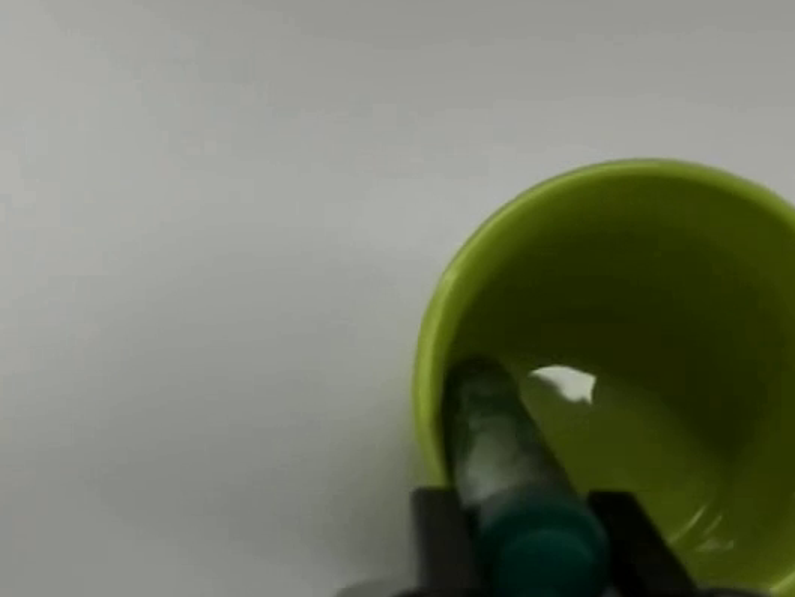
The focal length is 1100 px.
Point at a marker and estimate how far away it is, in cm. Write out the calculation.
Position in the image: (508, 478)
Edge pixels: (465, 509), (568, 481)
Size in pixels = √((568 − 465)² + (509 − 481)²) = 107 px
Physical size ≈ 1.5 cm
Depth = focal length × physical size / size in pixels = 1100 × 1.5 / 107 = 15.4 cm
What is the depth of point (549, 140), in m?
0.298
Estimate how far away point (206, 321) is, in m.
0.301
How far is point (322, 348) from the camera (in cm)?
29.8
